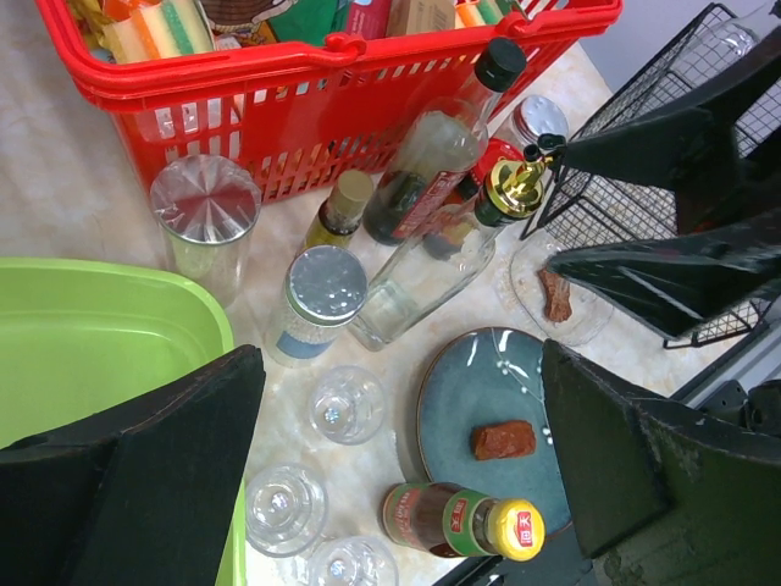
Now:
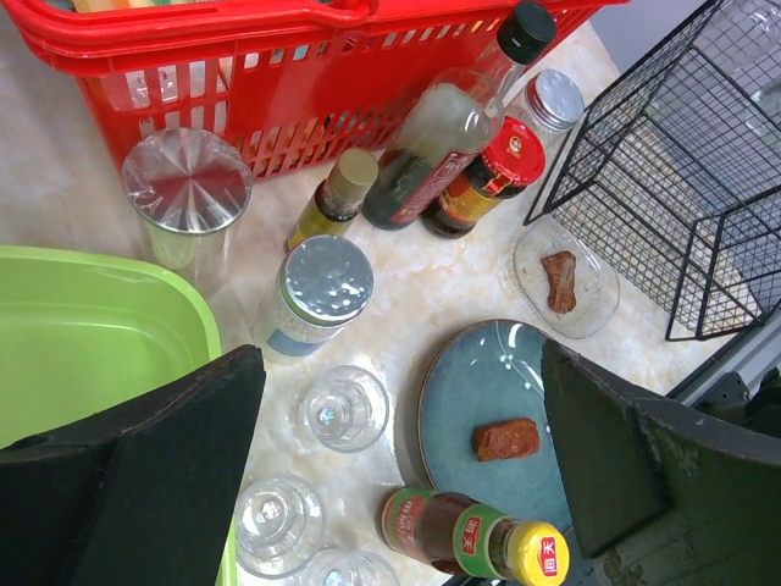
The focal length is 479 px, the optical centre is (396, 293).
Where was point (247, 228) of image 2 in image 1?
[260, 244]
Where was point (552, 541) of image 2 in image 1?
[528, 515]
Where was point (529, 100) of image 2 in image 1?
[515, 124]
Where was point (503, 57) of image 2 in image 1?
[481, 87]
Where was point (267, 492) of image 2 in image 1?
[277, 484]
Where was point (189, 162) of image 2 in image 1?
[207, 184]
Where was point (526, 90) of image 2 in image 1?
[513, 115]
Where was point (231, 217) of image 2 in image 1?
[242, 230]
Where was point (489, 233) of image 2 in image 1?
hidden
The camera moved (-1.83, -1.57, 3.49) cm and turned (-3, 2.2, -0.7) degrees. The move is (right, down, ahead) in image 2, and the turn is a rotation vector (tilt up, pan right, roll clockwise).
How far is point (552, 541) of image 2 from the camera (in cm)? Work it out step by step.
Same point in image 1: (528, 515)
Lens distortion: small
Without the rotation = (528, 515) rotated by (3, -2.2, 0.7) degrees = (503, 485)
Disparity in y = 485 - 541 = -56 px
Pixels from centre = 485 - 293 = 192 px
Depth = (focal length × move down - pixels from centre × move ahead) / disparity = (479 × (-1.57) - 192 × 3.49) / (-56) = (-752.03 - 670.08) / (-56) = -1422.11 / (-56) = 25.4 cm
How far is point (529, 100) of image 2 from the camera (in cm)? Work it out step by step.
Same point in image 1: (515, 124)
Lens distortion: small
Without the rotation = (515, 124) rotated by (3, -2.2, 0.7) degrees = (500, 98)
Disparity in x = 500 - 529 = -29 px
Pixels from centre = 500 - 396 = 104 px
Depth = (focal length × move right - pixels from centre × move ahead) / disparity = (479 × (-1.83) - 104 × 3.49) / (-29) = (-876.57 - 362.96) / (-29) = -1239.53 / (-29) = 42.7 cm
